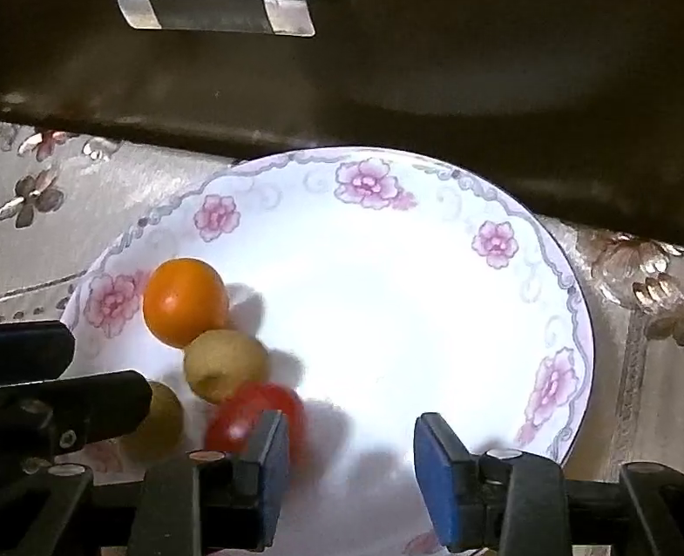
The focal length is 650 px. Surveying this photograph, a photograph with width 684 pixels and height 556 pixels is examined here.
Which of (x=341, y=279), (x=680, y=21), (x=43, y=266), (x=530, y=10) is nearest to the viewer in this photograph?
(x=680, y=21)

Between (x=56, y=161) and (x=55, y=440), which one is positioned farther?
(x=56, y=161)

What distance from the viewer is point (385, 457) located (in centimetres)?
19.8

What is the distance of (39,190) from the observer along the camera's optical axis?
1.042 ft

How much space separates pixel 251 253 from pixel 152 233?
41 mm

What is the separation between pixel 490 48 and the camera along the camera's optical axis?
0.216 m

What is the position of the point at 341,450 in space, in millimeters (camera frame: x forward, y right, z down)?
(202, 0, 55)

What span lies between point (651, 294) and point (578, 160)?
0.194 ft

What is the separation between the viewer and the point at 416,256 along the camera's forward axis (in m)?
0.244

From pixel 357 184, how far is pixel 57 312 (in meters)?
0.141

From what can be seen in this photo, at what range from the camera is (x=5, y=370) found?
17.0 centimetres

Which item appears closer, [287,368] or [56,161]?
[287,368]

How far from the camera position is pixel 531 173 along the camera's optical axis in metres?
0.249

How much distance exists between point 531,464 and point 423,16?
175 millimetres

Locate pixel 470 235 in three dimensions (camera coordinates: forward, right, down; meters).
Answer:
(0.234, 0.047, -0.016)

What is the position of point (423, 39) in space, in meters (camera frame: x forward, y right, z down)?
(0.225, 0.030, -0.087)

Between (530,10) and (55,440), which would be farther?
(530,10)

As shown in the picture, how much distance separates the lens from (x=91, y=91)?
315 millimetres

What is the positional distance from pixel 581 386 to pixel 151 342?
0.152 meters

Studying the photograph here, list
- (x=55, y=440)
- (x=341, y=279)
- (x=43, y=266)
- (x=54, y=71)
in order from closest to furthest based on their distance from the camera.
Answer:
(x=55, y=440) → (x=341, y=279) → (x=43, y=266) → (x=54, y=71)

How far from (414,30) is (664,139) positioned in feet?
0.330

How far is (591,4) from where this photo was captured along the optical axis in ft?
0.617

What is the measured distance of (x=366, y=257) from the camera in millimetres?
250
